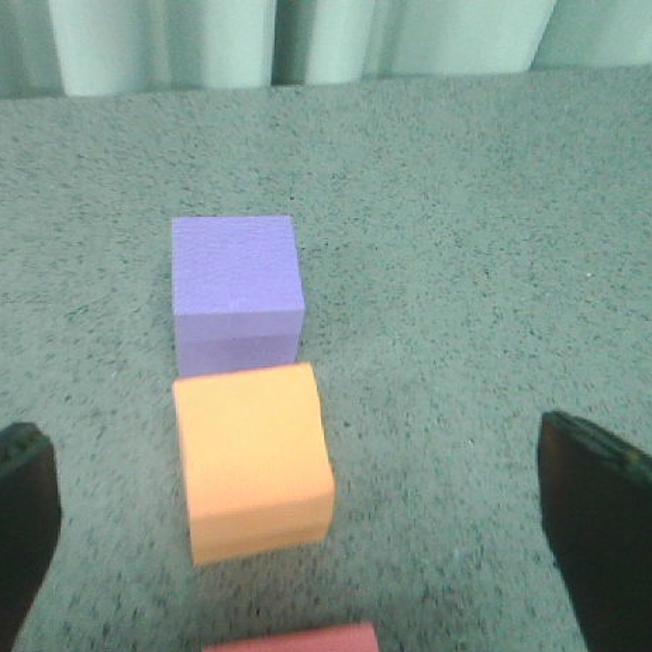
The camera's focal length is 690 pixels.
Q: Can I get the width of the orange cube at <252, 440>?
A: 0.056 metres.
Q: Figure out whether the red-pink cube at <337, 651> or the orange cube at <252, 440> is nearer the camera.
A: The red-pink cube.
